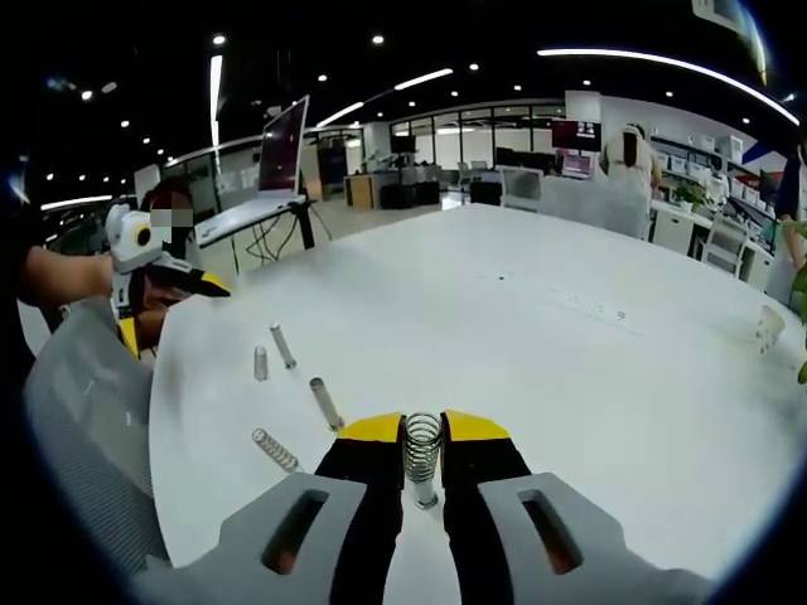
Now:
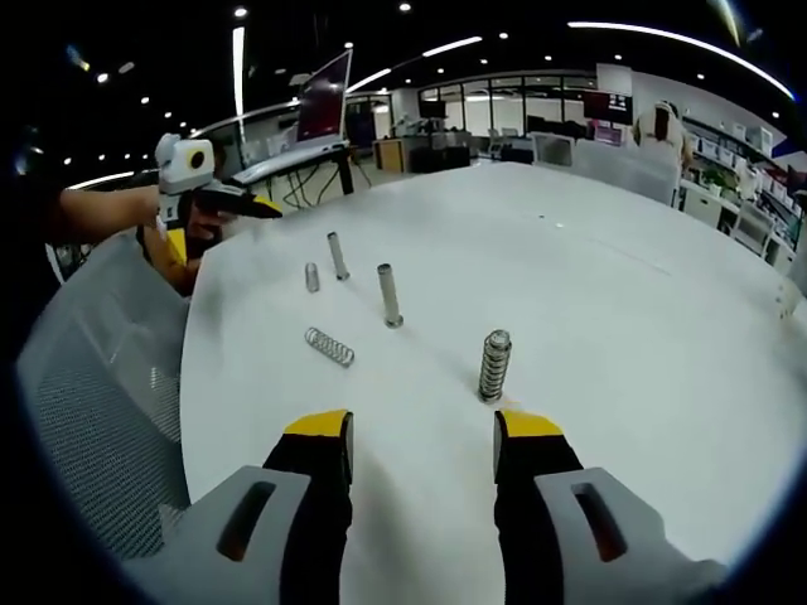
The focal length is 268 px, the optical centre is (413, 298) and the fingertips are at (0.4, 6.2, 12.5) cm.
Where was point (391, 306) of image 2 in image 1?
[329, 415]
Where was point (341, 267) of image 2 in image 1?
[287, 356]
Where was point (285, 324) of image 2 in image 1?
[236, 416]
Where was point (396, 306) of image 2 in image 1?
[334, 414]
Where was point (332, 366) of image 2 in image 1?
[277, 467]
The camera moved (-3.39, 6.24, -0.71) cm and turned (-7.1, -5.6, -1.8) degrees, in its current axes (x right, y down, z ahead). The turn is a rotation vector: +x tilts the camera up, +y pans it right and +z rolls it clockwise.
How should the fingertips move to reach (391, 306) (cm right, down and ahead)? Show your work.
In image 1: (329, 415)
Lens distortion: too large to triangulate
Depth ≈ 22.8 cm
Right of the camera = (x − centre x) × depth ÷ focal length = (391 − 413) × 22.8 ÷ 268 = -1.9 cm
Down from the camera = (y − centre y) × depth ÷ focal length = (306 − 298) × 22.8 ÷ 268 = 0.7 cm
From the fingertips = (right, down, depth) − fingertips = (-1.9, 0.7, 22.8) − (0.4, 6.2, 12.5) = (-2.3, -5.5, 10.3) cm
Between the fingers? no
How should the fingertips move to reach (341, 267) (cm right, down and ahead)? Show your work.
In image 1: (287, 356)
Lens distortion: too large to triangulate
Depth ≈ 30.6 cm
Right of the camera ≈ -8.6 cm
Down from the camera ≈ -3.6 cm
From the fingertips = (right, down, depth) − fingertips = (-8.6, -3.6, 30.6) − (0.4, 6.2, 12.5) = (-9.0, -9.8, 18.1) cm
Between the fingers? no
